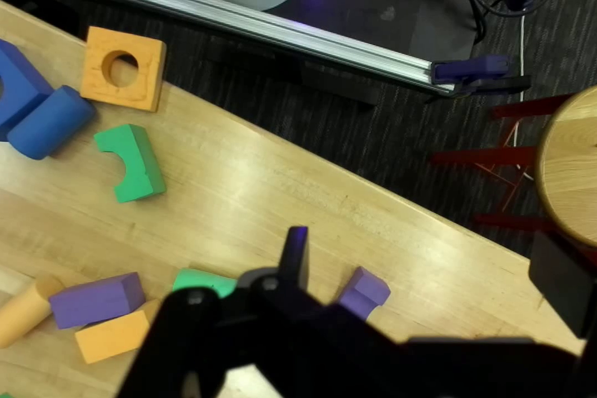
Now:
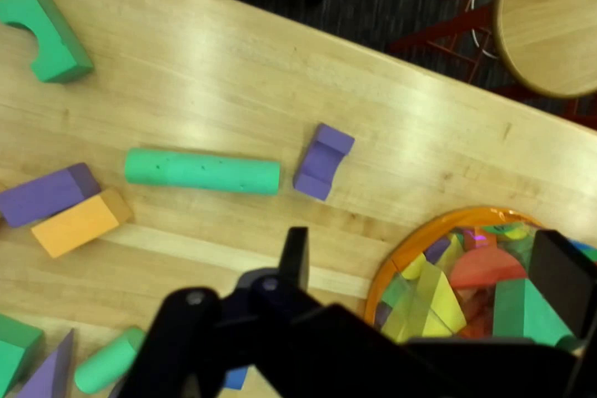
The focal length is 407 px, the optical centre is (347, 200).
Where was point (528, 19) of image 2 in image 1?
[571, 168]
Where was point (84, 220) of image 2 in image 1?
[123, 331]
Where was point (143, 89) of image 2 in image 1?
[204, 215]
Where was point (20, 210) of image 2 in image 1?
[69, 313]
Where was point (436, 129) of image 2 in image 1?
[471, 287]
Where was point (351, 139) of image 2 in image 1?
[387, 291]
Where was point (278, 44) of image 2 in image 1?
[332, 190]
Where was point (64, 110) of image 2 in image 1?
[131, 223]
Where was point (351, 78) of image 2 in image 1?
[395, 228]
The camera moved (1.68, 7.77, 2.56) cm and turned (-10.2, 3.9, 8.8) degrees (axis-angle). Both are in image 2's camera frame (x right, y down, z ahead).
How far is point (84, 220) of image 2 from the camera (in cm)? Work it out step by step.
Match in image 1: (123, 331)
Lens distortion: small
Without the rotation = (123, 331) rotated by (10.2, -3.9, -8.8) degrees = (115, 292)
Disparity in y = 292 - 220 = 72 px
Pixels from centre = 292 - 200 = 92 px
Depth = (focal length · move down - pixels from centre · move ahead) / disparity = (407 · 7.77 - 92 · 2.56) / 72 = (3162.39 - 235.52) / 72 = 2926.87 / 72 = 40.7 cm
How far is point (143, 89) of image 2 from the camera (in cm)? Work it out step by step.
Match in image 1: (204, 215)
Lens distortion: small
Without the rotation = (204, 215) rotated by (10.2, -3.9, -8.8) degrees = (170, 167)
Disparity in y = 167 - 89 = 78 px
Pixels from centre = 167 - 200 = -33 px
Depth = (focal length · move down - pixels from centre · move ahead) / disparity = (407 · 7.77 - (-33) · 2.56) / 78 = (3162.39 - (-84.48)) / 78 = 3246.87 / 78 = 41.6 cm
